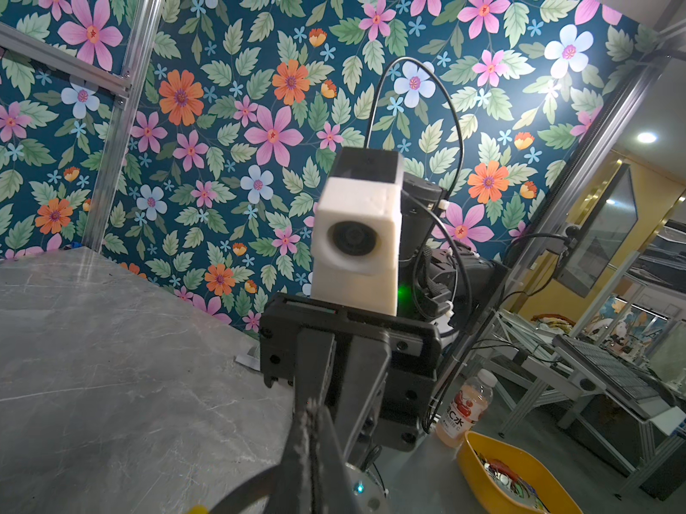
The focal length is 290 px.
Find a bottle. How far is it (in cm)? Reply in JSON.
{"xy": [474, 397], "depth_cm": 68.6}
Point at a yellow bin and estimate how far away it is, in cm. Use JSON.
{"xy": [520, 461], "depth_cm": 70.9}
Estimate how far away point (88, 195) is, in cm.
75.3
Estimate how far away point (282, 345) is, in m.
0.167
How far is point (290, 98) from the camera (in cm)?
68.0
